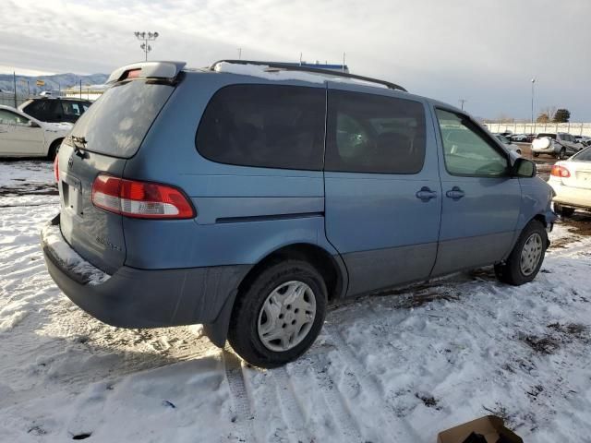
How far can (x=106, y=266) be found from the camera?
8.73ft

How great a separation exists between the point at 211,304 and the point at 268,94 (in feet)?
4.21

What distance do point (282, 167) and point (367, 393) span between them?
1.43 meters

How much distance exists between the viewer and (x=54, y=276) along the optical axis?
307 centimetres

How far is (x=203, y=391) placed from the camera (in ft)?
9.12

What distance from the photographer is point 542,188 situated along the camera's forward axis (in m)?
4.93

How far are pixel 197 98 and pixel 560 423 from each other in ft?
8.80

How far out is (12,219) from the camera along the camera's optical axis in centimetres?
654

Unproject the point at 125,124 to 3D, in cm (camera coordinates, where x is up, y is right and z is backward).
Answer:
(56, -98, -279)

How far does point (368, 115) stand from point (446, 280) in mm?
2386

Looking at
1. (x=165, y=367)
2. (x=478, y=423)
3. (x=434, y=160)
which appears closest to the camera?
(x=478, y=423)

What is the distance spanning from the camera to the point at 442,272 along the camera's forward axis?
13.4ft

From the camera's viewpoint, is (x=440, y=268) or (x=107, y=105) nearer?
(x=107, y=105)

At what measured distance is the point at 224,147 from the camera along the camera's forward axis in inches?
105

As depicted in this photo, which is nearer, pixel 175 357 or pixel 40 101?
pixel 175 357

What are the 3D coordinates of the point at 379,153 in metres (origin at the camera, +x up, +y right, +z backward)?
(0.48, 0.60, -3.44)

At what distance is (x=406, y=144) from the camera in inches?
143

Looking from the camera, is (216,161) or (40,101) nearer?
(216,161)

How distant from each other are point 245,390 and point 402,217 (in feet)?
5.39

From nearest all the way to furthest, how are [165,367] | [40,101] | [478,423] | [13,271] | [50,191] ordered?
[478,423] < [165,367] < [13,271] < [50,191] < [40,101]

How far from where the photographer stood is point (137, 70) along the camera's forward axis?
3004 millimetres

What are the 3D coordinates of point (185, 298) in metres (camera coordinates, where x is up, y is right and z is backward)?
(-0.42, -0.60, -2.62)

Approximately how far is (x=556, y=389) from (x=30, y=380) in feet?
10.4
